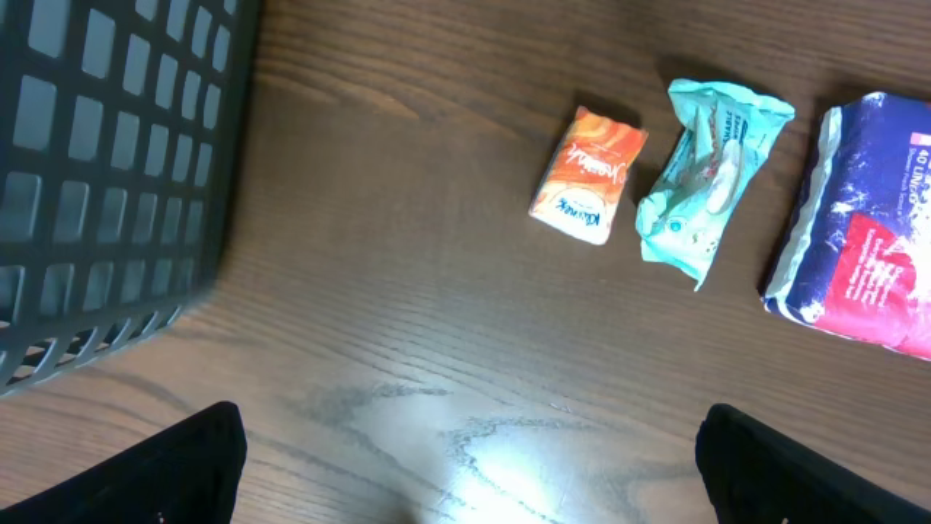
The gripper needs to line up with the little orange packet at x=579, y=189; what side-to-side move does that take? Right by 6.7 cm
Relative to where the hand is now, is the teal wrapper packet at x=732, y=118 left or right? Right
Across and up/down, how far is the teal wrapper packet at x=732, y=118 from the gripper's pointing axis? Right by 15.2 cm, up by 2.8 cm
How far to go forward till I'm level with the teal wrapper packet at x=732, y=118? 21.0 cm
